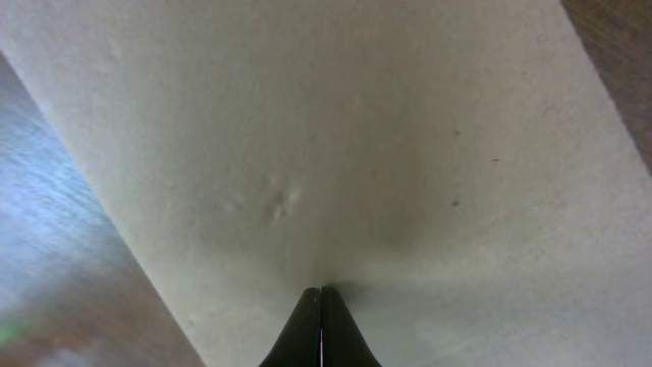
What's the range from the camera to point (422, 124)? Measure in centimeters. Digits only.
9.0

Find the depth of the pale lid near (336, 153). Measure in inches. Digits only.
3.7

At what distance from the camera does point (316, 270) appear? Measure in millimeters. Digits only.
101

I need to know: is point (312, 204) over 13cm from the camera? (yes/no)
no

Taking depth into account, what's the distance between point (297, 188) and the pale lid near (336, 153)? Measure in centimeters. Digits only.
1.5

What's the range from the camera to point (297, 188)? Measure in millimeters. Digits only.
96

